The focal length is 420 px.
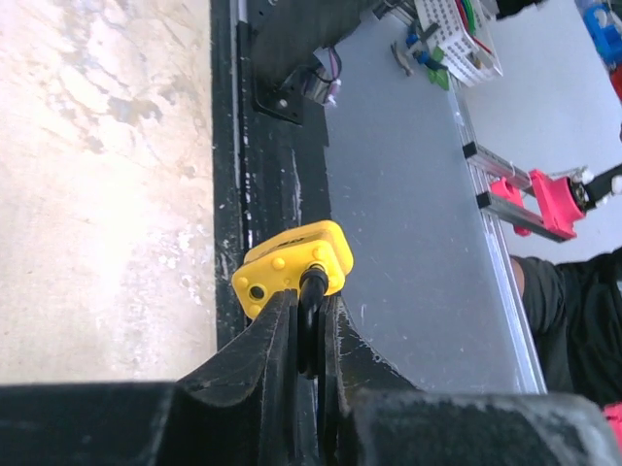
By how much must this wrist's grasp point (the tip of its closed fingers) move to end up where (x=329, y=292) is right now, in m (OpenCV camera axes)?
(0.007, -0.001, 0.020)

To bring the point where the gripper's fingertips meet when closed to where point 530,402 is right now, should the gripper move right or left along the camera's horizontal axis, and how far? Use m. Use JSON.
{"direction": "right", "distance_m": 0.016}

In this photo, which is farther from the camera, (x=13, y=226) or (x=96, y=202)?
(x=96, y=202)

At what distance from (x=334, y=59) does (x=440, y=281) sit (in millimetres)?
357

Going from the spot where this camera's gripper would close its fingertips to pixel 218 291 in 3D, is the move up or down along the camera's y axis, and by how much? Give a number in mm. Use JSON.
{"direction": "down", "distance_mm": 26}

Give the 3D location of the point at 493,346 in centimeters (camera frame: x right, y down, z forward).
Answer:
(28.5, 17.7, 63.7)

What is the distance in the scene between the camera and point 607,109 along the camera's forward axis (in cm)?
216.6

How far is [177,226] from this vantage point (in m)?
0.37

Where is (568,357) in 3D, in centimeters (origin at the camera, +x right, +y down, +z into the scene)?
(60.6, 29.5, 94.6)

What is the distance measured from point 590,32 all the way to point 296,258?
2.94 m

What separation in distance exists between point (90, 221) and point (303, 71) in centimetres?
33.3

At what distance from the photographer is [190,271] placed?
1.183 ft

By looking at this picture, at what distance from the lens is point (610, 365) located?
91.1cm

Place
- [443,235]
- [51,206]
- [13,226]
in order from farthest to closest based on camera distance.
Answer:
[443,235]
[51,206]
[13,226]

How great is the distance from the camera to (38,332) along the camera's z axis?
0.908 feet

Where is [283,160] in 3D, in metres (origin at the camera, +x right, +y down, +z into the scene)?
(-0.031, -0.082, 0.478)

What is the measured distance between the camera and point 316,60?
0.56 meters

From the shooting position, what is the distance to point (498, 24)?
2.70m

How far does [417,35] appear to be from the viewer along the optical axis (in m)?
0.85

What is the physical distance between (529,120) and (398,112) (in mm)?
2140

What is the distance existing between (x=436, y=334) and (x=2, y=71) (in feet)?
1.72

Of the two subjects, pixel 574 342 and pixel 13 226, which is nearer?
pixel 13 226

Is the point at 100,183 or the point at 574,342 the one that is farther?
the point at 574,342

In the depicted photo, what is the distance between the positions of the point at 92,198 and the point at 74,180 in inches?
0.72

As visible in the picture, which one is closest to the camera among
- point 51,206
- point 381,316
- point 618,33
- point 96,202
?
point 51,206

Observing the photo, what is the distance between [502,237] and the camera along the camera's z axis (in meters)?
0.80

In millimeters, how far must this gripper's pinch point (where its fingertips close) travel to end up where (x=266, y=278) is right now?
31
